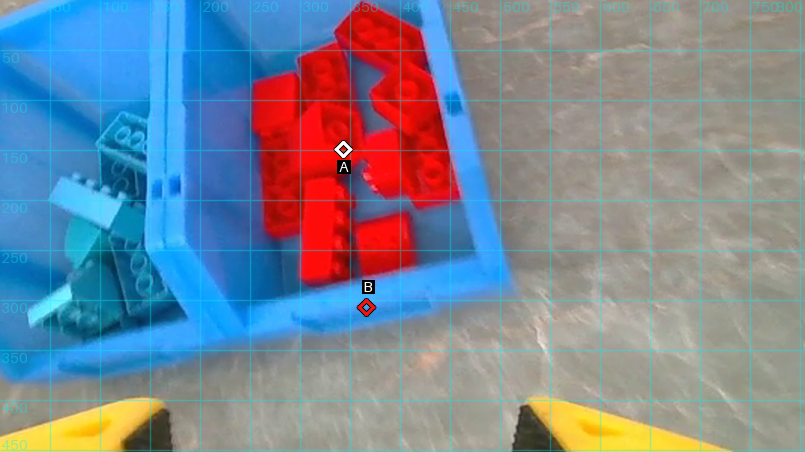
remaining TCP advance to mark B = 18 centimeters
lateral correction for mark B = right
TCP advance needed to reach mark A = 26 centimeters
